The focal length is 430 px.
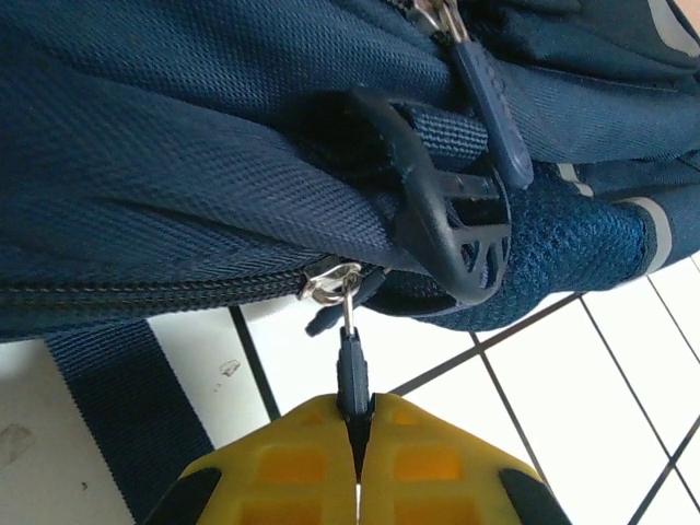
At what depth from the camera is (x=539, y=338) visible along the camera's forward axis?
0.709 feet

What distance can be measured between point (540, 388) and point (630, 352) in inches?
3.77

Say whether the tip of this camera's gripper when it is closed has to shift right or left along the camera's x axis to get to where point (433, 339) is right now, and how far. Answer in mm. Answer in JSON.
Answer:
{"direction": "right", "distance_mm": 34}

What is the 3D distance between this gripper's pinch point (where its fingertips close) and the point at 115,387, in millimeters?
65

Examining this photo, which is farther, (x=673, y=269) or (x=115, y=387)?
(x=673, y=269)

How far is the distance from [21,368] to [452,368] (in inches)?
5.69

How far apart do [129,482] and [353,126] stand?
10.2 cm

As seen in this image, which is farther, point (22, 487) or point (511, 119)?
point (22, 487)

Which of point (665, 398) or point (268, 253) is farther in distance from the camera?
point (665, 398)

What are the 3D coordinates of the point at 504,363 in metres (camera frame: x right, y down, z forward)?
(0.071, 0.045, 0.196)

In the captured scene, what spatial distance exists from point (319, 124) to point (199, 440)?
0.094m

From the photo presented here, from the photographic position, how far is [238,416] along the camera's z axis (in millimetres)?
128

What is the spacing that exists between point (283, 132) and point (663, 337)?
31.9cm

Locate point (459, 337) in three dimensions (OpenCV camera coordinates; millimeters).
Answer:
(49, 31, 188)

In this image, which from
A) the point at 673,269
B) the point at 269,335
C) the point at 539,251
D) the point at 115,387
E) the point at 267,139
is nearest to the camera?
the point at 267,139

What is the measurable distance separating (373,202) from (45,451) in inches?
3.97

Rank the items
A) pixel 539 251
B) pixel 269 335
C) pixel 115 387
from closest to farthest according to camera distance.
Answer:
pixel 539 251, pixel 115 387, pixel 269 335

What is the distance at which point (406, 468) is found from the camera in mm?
70

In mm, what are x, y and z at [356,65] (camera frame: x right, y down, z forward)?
(1, -30, 65)

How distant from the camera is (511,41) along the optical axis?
10.0 centimetres

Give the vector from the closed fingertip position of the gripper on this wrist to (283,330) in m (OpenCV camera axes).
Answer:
(-0.023, -0.012, 0.053)

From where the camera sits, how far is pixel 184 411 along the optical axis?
12.0 centimetres

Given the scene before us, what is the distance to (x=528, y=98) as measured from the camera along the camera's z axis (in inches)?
3.75

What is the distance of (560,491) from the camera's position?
0.181 metres

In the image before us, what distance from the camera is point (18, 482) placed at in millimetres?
97

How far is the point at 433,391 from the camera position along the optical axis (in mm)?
169

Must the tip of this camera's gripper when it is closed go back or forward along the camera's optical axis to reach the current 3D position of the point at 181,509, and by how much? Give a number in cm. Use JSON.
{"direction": "back", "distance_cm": 3.9}
